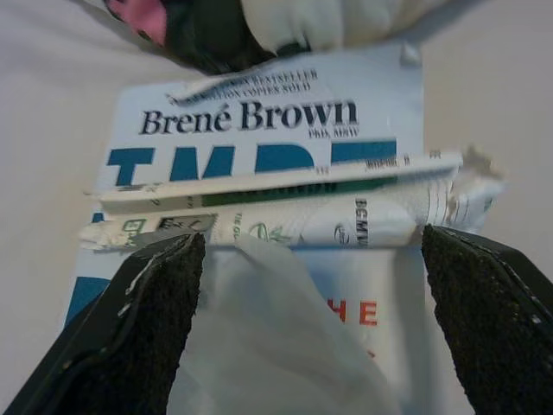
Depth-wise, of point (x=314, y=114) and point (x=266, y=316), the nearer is point (x=266, y=316).
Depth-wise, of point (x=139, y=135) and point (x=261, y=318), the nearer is point (x=261, y=318).
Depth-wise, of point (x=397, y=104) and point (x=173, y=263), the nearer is point (x=173, y=263).
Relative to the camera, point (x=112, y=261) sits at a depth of 0.140m.
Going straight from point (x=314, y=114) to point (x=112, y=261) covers 0.099m.
